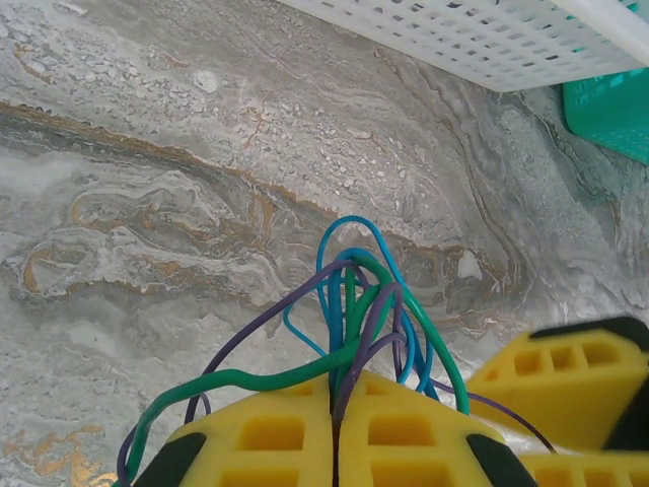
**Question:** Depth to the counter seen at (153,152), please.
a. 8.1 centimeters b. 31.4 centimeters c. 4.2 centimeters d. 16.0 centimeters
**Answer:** d.

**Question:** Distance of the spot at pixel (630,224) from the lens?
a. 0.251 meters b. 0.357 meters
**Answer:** b.

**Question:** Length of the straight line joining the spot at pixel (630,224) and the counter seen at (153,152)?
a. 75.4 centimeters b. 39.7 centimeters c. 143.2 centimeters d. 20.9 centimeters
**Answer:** b.

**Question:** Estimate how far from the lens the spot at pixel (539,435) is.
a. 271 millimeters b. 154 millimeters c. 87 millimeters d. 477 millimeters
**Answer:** b.

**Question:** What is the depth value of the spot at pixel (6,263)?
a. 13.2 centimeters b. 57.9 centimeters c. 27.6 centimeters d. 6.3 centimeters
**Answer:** a.

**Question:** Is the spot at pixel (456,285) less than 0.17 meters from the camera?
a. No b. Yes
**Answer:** a.

